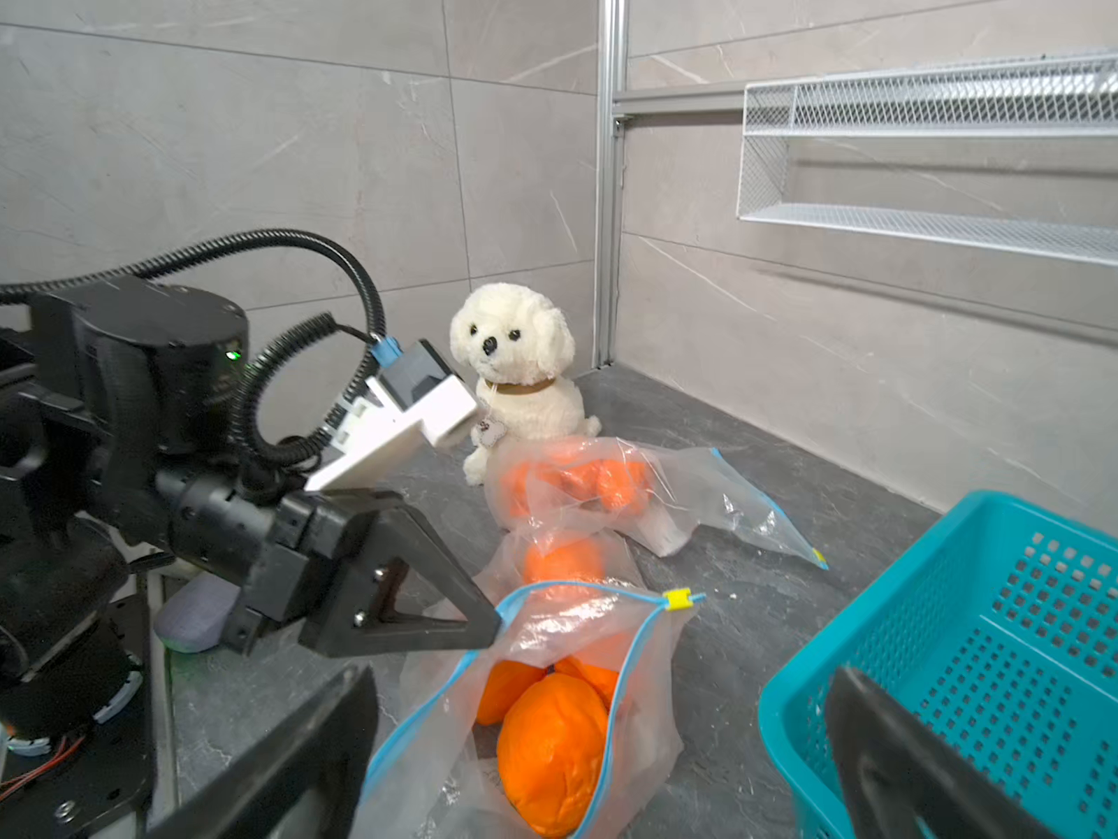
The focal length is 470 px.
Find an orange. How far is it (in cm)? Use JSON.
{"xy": [551, 738], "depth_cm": 27.6}
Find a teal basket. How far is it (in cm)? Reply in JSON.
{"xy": [1101, 677], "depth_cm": 37.3}
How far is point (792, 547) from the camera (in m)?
0.486
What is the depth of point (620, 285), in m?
0.938
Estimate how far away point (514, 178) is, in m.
0.741
